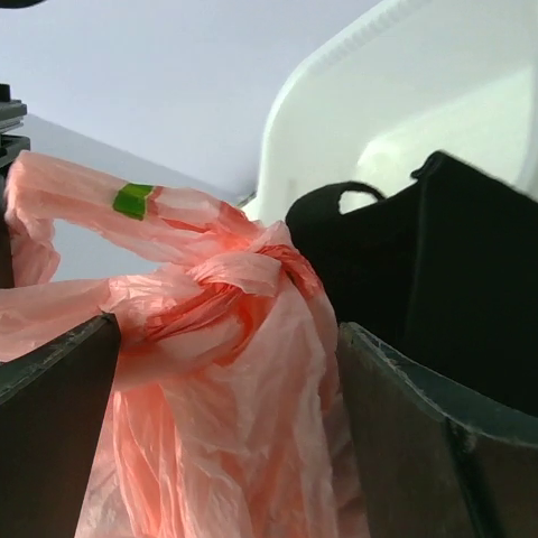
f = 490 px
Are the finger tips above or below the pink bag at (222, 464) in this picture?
above
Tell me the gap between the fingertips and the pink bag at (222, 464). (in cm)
4.0
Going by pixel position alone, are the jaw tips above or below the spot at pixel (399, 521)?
above
